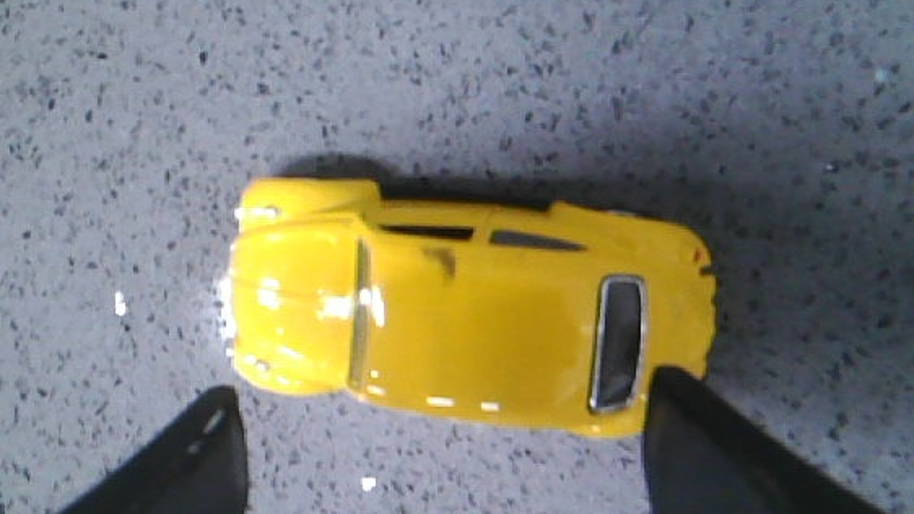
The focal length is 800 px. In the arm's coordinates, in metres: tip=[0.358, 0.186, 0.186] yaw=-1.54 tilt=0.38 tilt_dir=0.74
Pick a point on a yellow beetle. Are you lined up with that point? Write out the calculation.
Yellow beetle: pixel (495, 314)
Spot straight below the gripper: (504, 370)
Error right in the picture ≈ -0.002 m
Error up in the picture ≈ 0.010 m
Picture right, in the arm's axes = (cos(yaw), sin(yaw)) = (cos(-1.54), sin(-1.54)) = (0.031, -1.000)
Picture up, in the arm's axes = (-sin(yaw), cos(yaw)) = (1.000, 0.031)
Move = error right × picture right + error up × picture up = -0.002 × (0.031, -1.000) + 0.010 × (1.000, 0.031) = (0.010, 0.002) m
Target = tip + move = (0.358, 0.186) + (0.010, 0.002) = (0.368, 0.188) m
Distance to move = √(0.010² + 0.002²) = 0.010 m
Lined up (within 0.02 m)? 0.010 < 0.02, so yes
